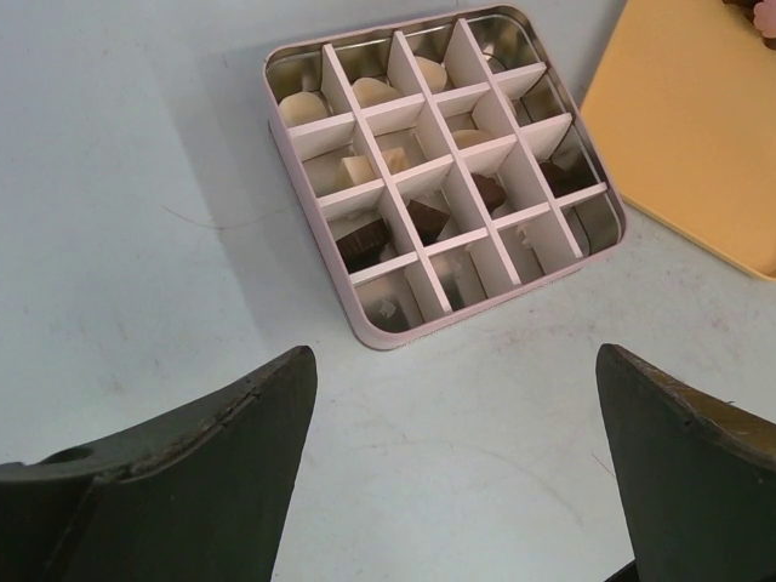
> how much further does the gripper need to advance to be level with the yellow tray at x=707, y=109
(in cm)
~32.4 cm.
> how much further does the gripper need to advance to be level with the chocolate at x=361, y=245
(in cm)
~14.3 cm.
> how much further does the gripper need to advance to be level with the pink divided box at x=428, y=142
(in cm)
~20.8 cm.
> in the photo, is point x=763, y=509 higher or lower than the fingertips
Lower.
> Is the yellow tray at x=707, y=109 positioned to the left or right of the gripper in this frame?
Right.
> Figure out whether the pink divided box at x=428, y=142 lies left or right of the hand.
Left.
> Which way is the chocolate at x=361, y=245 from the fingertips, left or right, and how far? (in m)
0.059 m left.
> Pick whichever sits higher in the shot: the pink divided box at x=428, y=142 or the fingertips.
The pink divided box at x=428, y=142.
